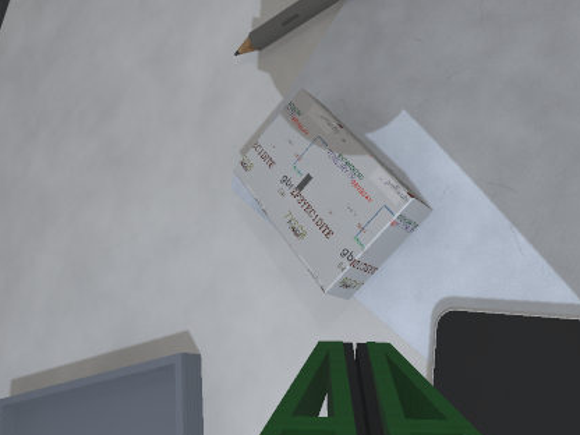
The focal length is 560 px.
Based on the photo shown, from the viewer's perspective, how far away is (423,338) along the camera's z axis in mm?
274

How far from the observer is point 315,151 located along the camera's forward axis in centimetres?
31.1

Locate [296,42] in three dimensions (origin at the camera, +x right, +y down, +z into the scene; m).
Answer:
(0.004, -0.120, 0.380)

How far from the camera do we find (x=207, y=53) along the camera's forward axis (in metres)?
0.434

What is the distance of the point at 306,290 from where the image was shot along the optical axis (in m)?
0.323

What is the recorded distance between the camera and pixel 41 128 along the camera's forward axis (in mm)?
558

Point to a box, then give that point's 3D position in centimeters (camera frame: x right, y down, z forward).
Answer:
(329, 195), at (2.1, -1.2, 29.8)

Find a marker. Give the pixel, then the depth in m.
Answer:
(307, 7), 0.363 m

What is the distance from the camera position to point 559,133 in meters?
0.259

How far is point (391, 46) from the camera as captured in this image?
13.00 inches

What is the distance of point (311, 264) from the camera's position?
29.3cm

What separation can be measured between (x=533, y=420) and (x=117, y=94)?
16.19 inches

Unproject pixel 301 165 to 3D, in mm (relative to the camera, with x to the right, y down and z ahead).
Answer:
(7, -29, 314)
